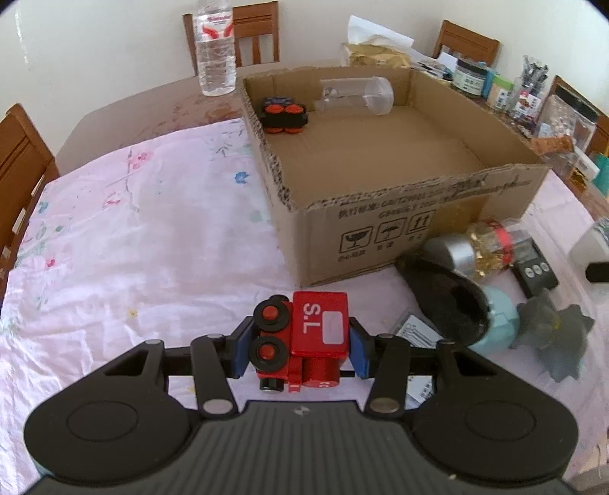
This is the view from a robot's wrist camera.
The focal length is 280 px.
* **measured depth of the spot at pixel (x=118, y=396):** 54 mm
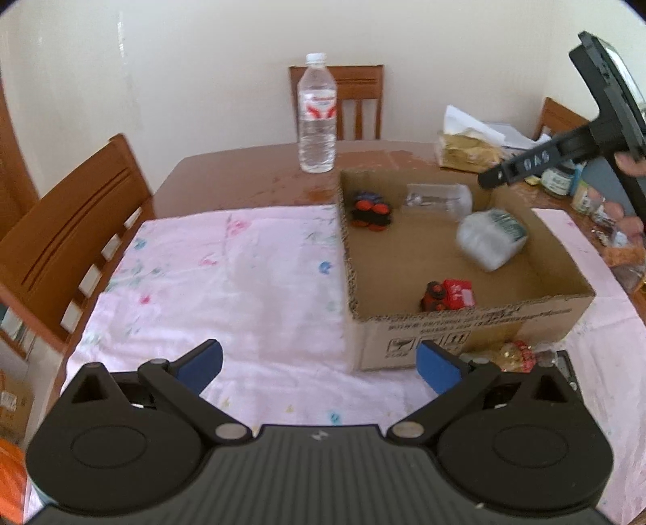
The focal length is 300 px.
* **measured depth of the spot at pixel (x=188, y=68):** 956 mm
